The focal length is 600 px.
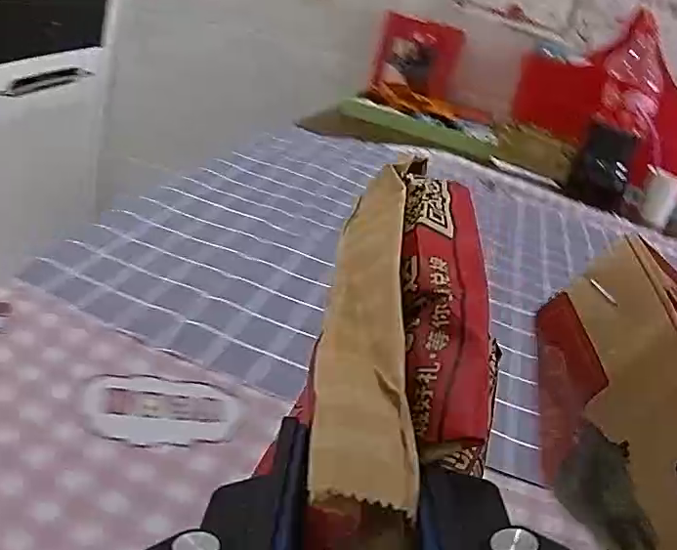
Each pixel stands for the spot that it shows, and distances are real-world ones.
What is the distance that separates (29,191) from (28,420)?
4.026 feet

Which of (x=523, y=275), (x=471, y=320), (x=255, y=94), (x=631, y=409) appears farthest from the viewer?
(x=255, y=94)

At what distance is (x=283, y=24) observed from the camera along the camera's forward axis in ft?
4.346

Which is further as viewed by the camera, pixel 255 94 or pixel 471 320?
pixel 255 94

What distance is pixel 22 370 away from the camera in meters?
0.321

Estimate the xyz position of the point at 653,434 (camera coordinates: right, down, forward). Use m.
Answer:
(0.090, 0.046, 0.152)

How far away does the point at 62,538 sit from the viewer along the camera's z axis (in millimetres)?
234

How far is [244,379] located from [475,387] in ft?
0.924

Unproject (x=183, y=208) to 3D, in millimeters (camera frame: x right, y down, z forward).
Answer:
(-149, -64, 564)

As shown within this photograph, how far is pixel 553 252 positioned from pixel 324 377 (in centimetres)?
66.7

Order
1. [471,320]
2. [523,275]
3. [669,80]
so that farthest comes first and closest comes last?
[669,80] > [523,275] > [471,320]

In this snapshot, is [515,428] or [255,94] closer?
[515,428]

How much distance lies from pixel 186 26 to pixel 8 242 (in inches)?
27.04

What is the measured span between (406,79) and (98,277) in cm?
93.6

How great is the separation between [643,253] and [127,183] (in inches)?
62.41

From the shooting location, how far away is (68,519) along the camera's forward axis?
0.245m

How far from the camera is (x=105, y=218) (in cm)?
51.2

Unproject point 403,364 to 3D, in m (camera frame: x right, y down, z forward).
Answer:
(0.011, 0.016, 0.105)

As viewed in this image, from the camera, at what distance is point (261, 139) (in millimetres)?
819

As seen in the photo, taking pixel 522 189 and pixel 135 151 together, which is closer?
pixel 522 189

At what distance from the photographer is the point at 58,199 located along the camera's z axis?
1.454 meters

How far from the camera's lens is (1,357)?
0.324m

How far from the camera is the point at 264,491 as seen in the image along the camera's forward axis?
0.088 meters
